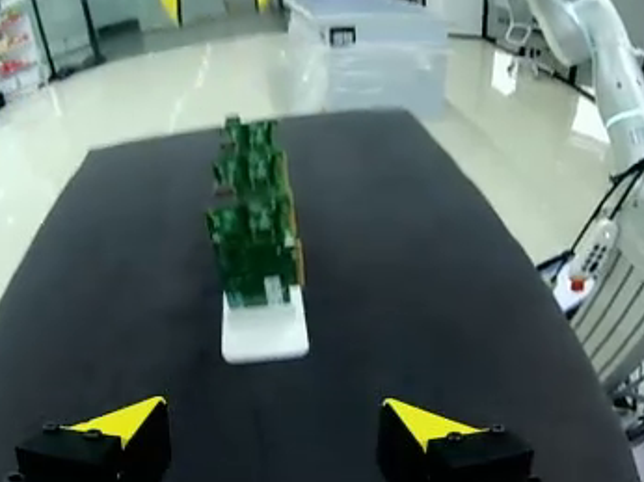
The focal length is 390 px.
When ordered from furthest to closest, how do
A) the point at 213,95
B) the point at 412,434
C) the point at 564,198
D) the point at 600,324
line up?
the point at 213,95
the point at 564,198
the point at 600,324
the point at 412,434

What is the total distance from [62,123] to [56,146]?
579mm

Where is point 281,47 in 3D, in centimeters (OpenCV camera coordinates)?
(-43.1, -230.2, 423.7)

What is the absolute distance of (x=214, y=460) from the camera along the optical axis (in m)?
0.267

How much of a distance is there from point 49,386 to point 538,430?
18.36 inches

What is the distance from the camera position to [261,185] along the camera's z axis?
1.138 feet

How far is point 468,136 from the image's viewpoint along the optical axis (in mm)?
2535

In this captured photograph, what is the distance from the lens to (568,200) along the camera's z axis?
197.1cm

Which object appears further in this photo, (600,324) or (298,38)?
(298,38)

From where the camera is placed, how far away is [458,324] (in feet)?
1.219

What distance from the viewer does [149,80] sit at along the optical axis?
368.9 centimetres

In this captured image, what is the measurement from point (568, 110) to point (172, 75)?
13.544ft

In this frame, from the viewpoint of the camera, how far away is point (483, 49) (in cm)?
483.6

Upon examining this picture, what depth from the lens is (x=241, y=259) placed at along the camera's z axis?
1.009 feet

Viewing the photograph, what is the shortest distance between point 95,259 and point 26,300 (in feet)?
0.367

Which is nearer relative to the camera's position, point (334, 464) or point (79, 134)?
point (334, 464)

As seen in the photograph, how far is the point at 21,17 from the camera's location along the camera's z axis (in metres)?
3.670

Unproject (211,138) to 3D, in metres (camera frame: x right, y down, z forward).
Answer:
(-0.211, -0.201, 0.721)

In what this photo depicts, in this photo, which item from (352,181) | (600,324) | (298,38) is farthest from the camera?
(298,38)

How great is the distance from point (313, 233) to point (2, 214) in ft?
8.425

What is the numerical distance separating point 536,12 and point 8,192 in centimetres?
312.8

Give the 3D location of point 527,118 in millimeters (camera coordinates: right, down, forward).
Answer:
(1772, -1055, 2910)

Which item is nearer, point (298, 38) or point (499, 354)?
point (499, 354)
